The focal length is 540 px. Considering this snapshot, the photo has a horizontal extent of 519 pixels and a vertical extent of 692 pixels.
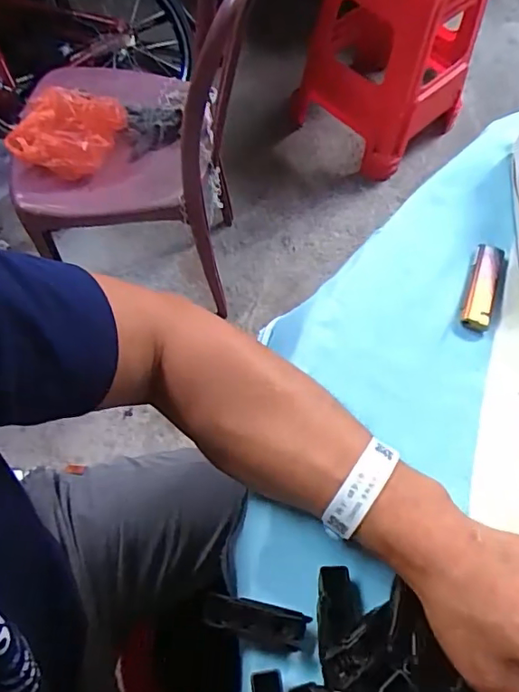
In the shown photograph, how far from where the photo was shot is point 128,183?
103.4cm

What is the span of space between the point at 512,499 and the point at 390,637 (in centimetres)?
13.4

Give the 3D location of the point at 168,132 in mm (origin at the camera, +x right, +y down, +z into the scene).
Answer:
(-182, -427, 1085)

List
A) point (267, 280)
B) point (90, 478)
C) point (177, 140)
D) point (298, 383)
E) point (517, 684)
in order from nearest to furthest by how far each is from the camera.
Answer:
point (517, 684) < point (298, 383) < point (90, 478) < point (177, 140) < point (267, 280)

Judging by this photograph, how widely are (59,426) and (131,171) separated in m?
0.614

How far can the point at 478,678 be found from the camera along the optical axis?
0.955 feet

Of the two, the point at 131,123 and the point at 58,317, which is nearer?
the point at 58,317

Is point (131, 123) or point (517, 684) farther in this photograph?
point (131, 123)

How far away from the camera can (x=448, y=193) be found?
1.651 feet

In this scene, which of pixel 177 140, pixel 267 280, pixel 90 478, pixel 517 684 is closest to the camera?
pixel 517 684

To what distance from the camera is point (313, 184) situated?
1624 millimetres

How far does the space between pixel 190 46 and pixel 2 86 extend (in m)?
0.705

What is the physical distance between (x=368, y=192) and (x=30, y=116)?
95.3 centimetres

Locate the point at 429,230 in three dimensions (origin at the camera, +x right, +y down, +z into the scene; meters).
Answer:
(0.150, -0.102, 0.477)

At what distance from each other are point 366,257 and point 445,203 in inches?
3.83

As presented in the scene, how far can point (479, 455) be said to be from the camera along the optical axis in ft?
1.299

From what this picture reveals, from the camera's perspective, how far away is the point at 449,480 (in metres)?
0.388

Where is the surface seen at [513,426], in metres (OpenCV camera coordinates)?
(0.189, 0.060, 0.404)

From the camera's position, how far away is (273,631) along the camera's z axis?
0.338 meters

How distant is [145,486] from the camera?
0.639m

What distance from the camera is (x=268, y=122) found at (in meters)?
1.763

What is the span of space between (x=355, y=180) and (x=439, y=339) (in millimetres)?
1380
